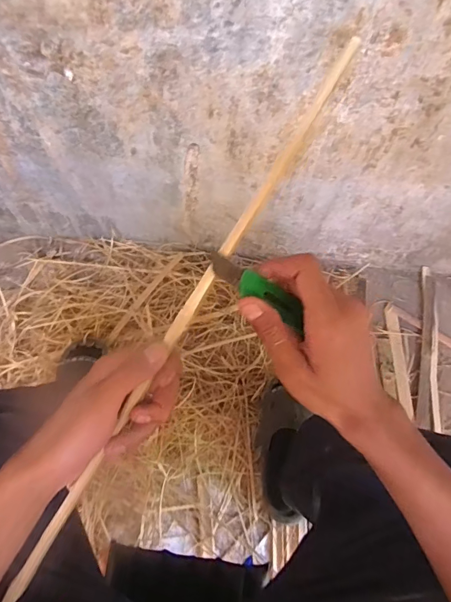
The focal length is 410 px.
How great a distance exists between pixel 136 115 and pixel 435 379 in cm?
82.4

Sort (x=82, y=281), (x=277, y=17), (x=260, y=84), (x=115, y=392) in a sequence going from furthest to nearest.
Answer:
1. (x=82, y=281)
2. (x=260, y=84)
3. (x=277, y=17)
4. (x=115, y=392)

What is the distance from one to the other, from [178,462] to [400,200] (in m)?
0.692

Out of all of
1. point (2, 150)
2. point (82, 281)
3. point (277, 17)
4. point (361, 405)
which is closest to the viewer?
point (361, 405)

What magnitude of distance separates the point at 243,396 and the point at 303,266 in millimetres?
657

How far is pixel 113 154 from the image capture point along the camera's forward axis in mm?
747

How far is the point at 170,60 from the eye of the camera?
57.3 centimetres

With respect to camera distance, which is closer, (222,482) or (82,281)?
(222,482)

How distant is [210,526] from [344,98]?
2.684 ft

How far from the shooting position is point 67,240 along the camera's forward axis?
104.0cm

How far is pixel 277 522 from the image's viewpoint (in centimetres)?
86.0

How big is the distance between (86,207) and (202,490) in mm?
668

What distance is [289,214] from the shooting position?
89.3cm

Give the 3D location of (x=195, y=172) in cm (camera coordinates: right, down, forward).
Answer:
(-6.3, -24.8, 78.5)

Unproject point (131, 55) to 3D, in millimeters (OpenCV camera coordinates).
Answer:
(-136, -347, 564)

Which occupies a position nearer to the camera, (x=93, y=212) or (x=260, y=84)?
(x=260, y=84)

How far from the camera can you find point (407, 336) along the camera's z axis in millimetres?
1018

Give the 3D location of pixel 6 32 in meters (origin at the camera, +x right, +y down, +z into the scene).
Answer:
(-0.308, -0.376, 0.536)

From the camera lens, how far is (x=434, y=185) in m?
0.791

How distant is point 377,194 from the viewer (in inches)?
32.60

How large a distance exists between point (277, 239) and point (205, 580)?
2.263ft

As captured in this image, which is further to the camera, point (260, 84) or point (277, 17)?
point (260, 84)

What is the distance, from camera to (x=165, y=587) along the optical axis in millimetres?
620
